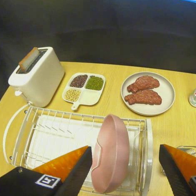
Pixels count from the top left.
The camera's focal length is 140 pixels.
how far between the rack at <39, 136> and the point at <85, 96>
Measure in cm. 24.3cm
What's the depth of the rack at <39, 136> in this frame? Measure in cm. 44.4cm
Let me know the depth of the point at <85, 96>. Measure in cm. 51.8cm
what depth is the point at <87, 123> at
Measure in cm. 44.8cm
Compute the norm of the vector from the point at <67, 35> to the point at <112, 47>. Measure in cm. 21.9cm
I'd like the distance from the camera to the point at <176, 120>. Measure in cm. 40.3cm
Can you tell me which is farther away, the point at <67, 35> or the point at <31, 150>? the point at <67, 35>
